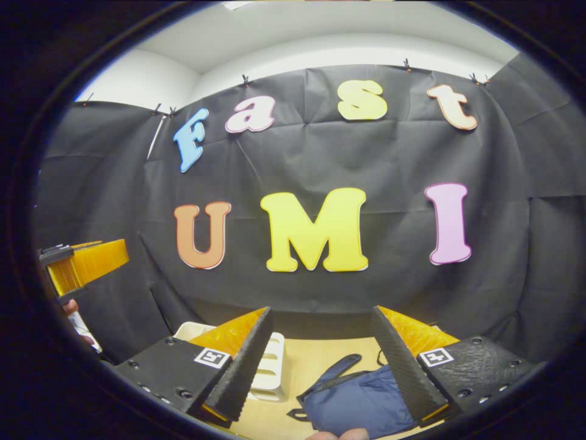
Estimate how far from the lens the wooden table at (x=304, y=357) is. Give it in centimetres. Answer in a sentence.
I'd say 55.1cm.
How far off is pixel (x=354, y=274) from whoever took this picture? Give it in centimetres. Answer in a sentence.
I'd estimate 59.3cm.
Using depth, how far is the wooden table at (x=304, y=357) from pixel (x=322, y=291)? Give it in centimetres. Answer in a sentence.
The distance is about 29.6cm.
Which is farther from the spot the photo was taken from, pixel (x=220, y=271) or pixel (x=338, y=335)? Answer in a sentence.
Pixel (x=220, y=271) lies farther out.
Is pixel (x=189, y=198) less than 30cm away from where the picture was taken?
No.
